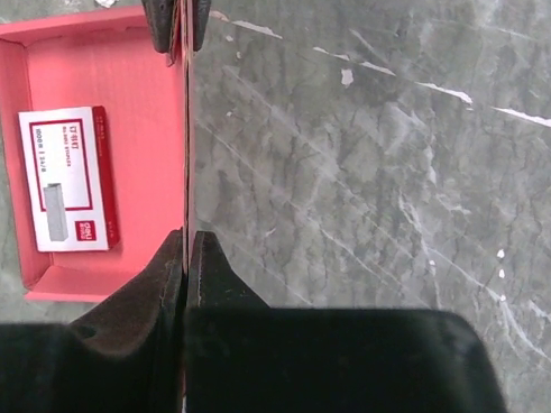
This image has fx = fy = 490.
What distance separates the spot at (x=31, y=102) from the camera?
About 22.5 centimeters.
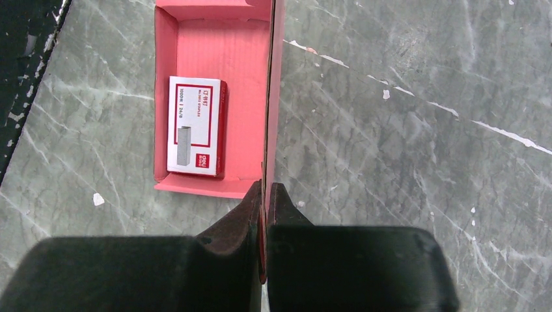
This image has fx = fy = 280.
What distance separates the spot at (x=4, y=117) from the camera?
About 21.5 centimeters.
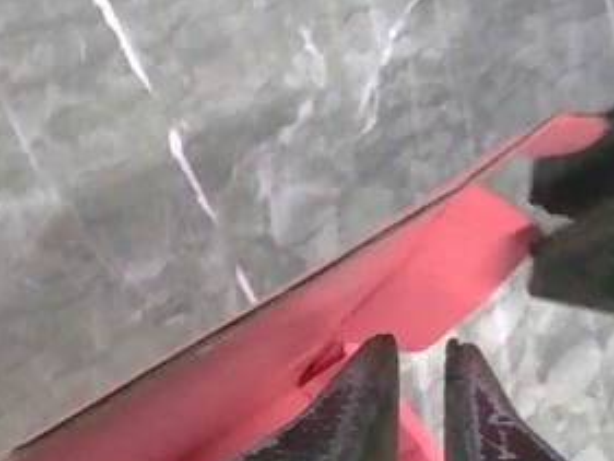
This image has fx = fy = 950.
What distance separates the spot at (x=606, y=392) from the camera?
About 28.6 centimeters.
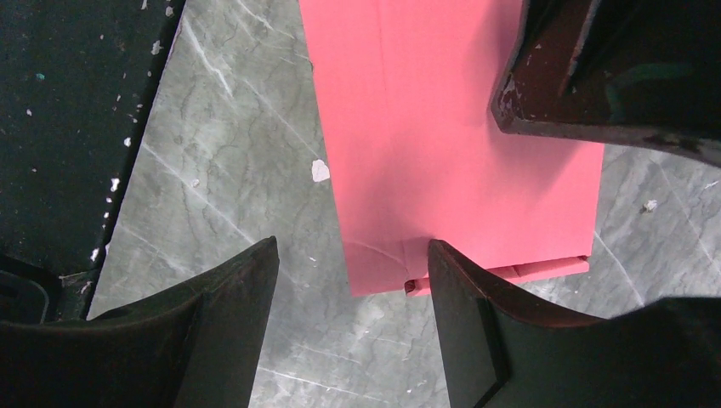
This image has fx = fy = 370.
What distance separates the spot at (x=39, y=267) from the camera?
About 16.9 centimeters.
